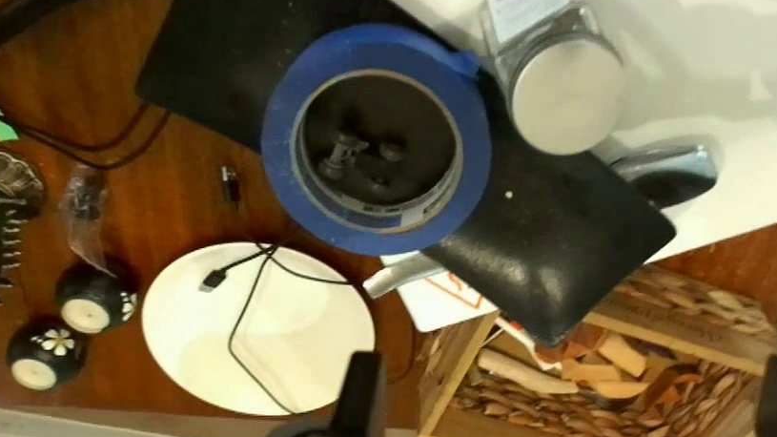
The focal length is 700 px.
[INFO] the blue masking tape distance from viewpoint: 11.8 in.
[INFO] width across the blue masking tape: 4.2 in.
